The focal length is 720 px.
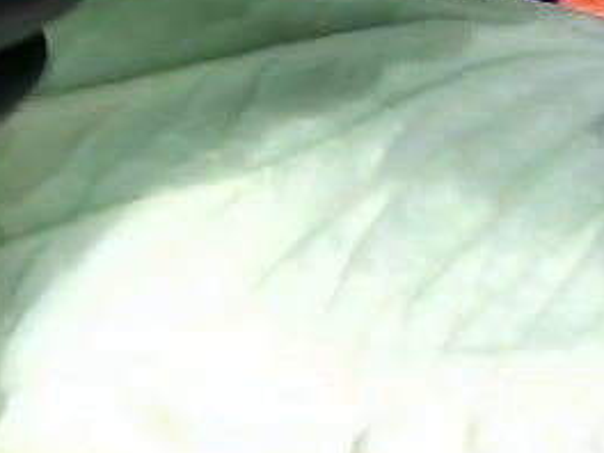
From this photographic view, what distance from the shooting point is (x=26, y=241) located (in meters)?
0.088

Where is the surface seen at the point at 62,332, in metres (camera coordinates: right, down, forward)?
(-0.030, 0.013, 0.089)

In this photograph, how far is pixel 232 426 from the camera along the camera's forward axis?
0.093m

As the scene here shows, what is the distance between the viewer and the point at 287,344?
3.64 inches

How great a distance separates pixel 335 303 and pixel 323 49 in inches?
1.27

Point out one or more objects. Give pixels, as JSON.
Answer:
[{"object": "cabbage", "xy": [499, 316]}]

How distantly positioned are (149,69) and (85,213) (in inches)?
0.78

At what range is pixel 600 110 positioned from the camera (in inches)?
3.88

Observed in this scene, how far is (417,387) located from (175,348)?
33 millimetres

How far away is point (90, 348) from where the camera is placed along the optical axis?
3.52 inches

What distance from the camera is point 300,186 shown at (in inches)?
3.65

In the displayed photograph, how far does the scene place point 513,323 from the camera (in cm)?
9.6

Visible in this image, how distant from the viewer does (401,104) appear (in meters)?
0.095

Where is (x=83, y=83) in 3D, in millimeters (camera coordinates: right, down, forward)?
(-27, -17, 88)
